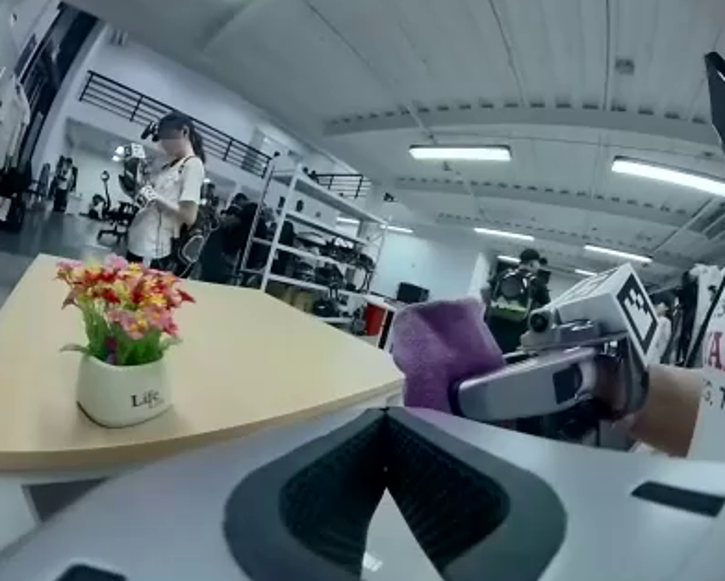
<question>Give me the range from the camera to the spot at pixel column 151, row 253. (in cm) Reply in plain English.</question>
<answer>129.4cm or so.</answer>
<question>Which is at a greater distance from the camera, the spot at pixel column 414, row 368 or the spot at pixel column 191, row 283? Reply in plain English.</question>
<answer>It's the spot at pixel column 191, row 283.</answer>
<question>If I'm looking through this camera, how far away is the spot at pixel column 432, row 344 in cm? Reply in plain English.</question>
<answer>That's 16.3cm.</answer>
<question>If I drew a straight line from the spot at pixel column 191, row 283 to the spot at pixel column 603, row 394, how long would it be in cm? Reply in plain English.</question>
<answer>approx 143.3cm</answer>
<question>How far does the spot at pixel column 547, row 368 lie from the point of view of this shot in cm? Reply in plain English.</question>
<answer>Estimated at 14.3cm.</answer>
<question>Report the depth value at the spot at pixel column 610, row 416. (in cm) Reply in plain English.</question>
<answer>The camera is 14.4cm from the spot at pixel column 610, row 416.</answer>
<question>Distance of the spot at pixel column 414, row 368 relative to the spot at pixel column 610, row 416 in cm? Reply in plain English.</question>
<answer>Best guess: 14.8cm.</answer>
